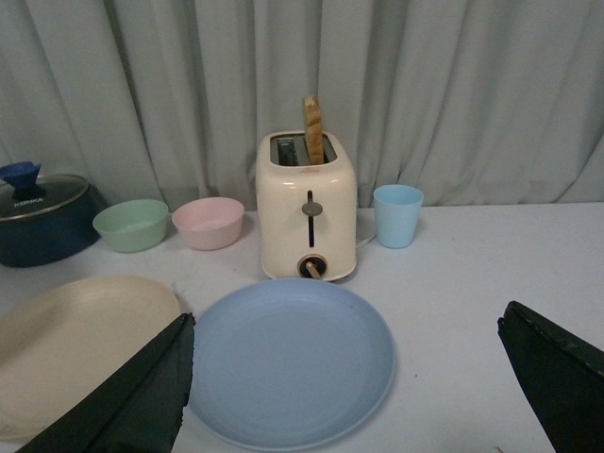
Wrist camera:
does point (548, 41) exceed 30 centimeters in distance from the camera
yes

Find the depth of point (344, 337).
about 43.4 centimeters

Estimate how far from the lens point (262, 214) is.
about 47.7 centimeters

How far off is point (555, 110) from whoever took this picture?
about 61.2 centimeters

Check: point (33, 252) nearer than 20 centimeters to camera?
no

